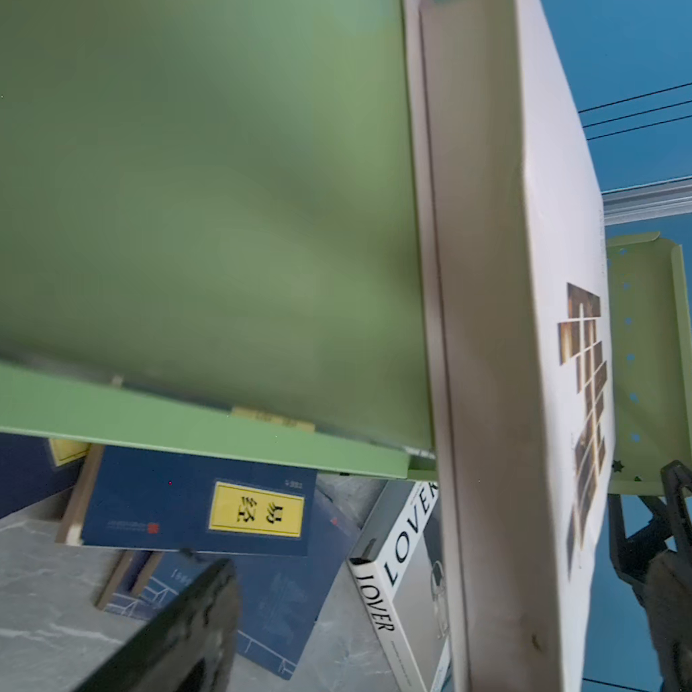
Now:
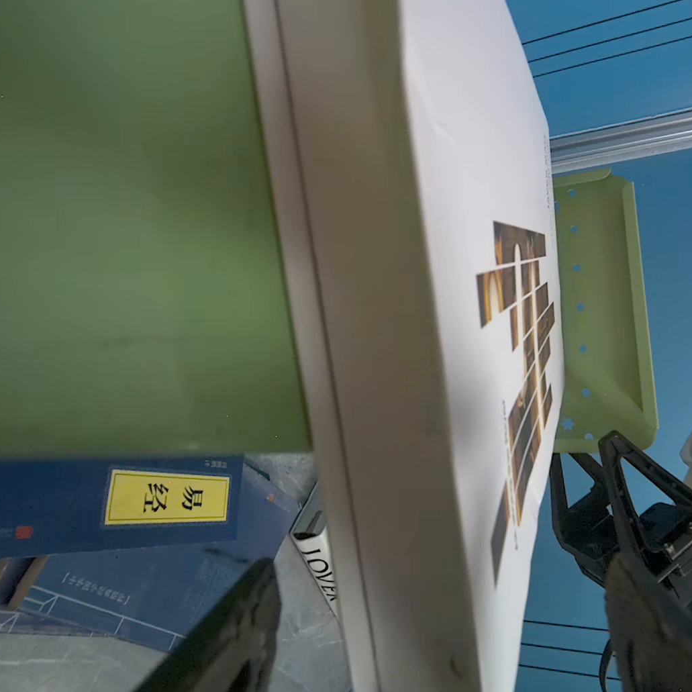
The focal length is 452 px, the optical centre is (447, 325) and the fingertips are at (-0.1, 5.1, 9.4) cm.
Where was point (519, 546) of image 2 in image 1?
[581, 567]
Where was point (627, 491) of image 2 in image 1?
[689, 520]
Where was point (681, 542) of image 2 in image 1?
out of view
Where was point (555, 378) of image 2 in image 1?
[607, 429]
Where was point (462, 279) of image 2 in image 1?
[550, 324]
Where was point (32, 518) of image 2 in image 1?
[159, 516]
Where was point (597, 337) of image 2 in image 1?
[647, 385]
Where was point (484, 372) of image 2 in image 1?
[561, 403]
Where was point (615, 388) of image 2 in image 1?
[664, 434]
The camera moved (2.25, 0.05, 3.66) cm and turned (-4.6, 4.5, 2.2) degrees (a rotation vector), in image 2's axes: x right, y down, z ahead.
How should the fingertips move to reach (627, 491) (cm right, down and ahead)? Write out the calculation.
Same point in image 1: (689, 520)
Lens distortion: small, but non-square pixels can throw off triangulation
Depth by eye ≈ 28.0 cm
Right of the camera ≈ 11.2 cm
Down from the camera ≈ 9.7 cm
From the fingertips = (right, down, depth) − fingertips = (11.2, 9.7, 28.0) − (-0.1, 5.1, 9.4) = (11.3, 4.6, 18.6) cm
Would closing now pinch that exact spot? no
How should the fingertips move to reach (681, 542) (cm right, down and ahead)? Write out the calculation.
Same point in image 1: out of view, so can't triangulate
Depth by eye ≈ 26.9 cm
Right of the camera ≈ 14.0 cm
Down from the camera ≈ 12.1 cm
From the fingertips = (right, down, depth) − fingertips = (14.0, 12.1, 26.9) − (-0.1, 5.1, 9.4) = (14.1, 7.0, 17.5) cm
Would closing now pinch that exact spot? no
